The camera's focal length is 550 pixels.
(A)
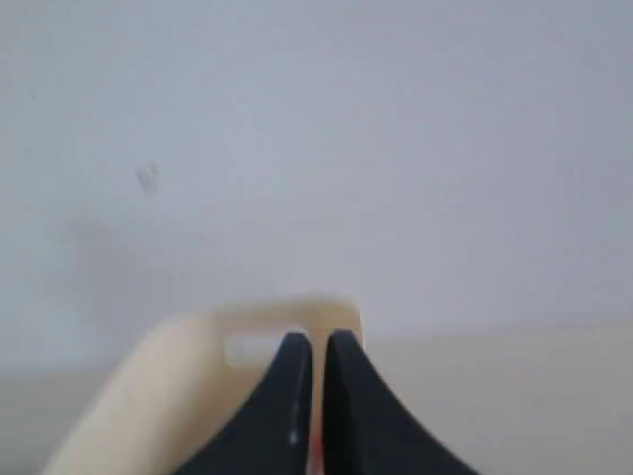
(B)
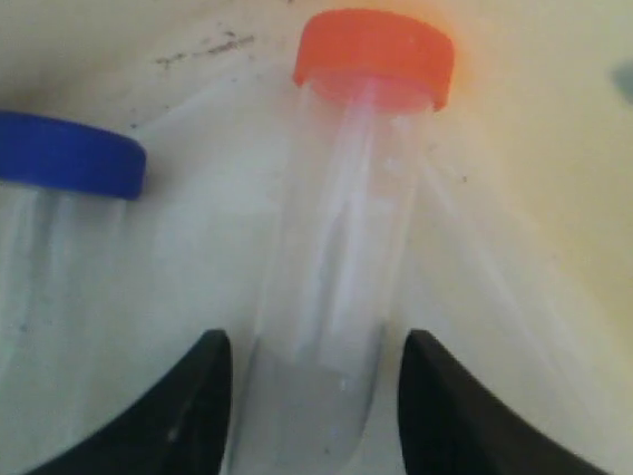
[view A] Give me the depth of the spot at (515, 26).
roughly 45.7cm

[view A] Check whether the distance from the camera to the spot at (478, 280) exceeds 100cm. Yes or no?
no

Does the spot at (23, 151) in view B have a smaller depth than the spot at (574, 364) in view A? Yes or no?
yes

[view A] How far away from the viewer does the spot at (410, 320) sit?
roughly 57.9cm

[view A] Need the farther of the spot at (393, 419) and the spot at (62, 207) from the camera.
the spot at (62, 207)

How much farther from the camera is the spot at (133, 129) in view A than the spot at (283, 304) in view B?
39.1cm

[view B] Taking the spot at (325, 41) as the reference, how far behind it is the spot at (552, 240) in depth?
roughly 2.5cm

